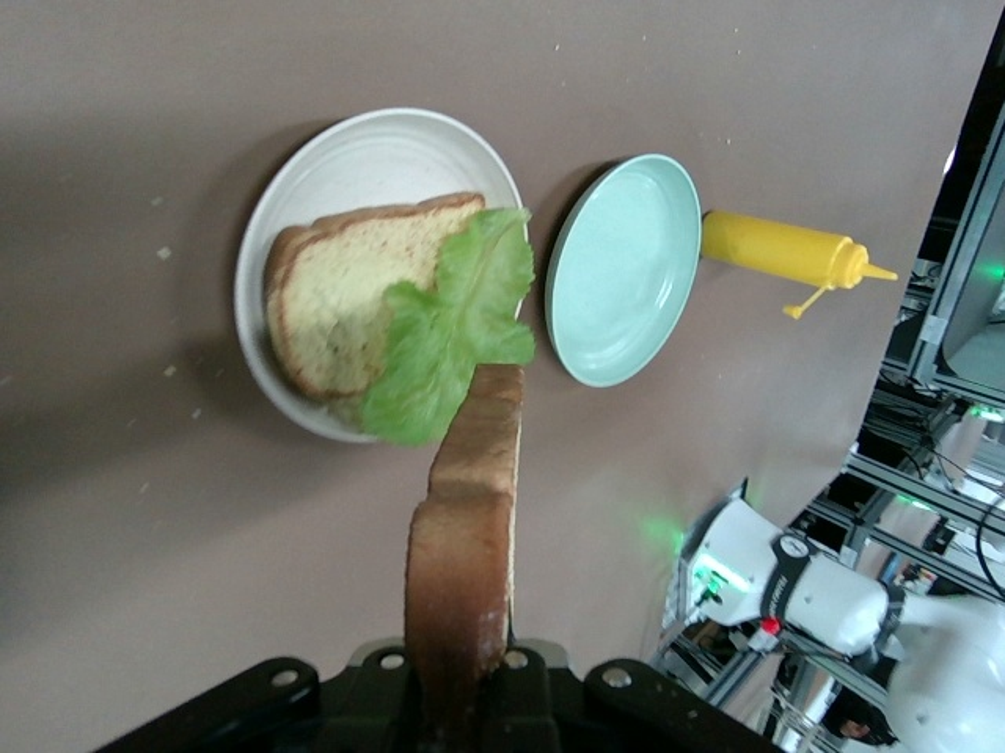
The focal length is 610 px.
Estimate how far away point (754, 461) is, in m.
1.025
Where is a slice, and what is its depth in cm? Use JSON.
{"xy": [330, 270], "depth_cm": 33.6}
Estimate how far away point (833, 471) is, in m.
1.469
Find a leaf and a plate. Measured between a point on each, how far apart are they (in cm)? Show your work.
Leaf: at (459, 325), depth ≈ 39.8 cm
Plate: at (622, 265), depth ≈ 55.0 cm
Gap in the image plane ≈ 15.2 cm
Depth gap = 55.0 − 39.8 = 15.2 cm
Distance = √(gap in the image plane² + depth gap²) = √(15.2² + 15.2²) = 21.5 cm
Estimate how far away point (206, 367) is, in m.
0.330
